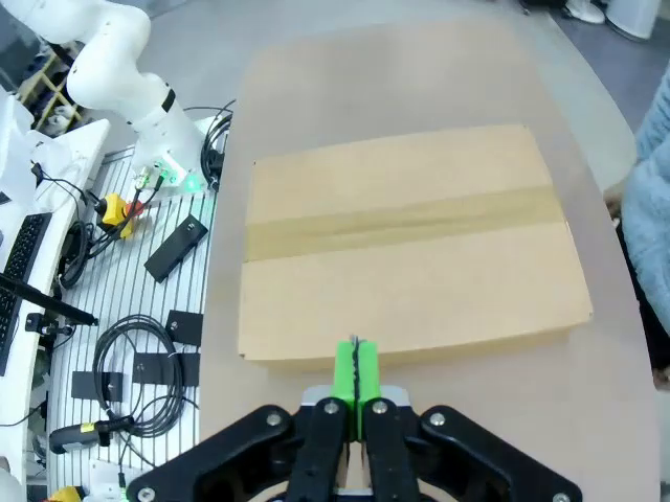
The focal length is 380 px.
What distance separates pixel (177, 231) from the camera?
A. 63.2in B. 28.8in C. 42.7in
B
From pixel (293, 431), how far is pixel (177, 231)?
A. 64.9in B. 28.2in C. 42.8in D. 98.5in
B
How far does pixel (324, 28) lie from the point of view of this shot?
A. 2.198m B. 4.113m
A
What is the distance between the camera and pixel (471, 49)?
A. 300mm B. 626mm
B
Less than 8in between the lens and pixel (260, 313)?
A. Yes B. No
B
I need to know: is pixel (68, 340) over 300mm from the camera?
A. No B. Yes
B
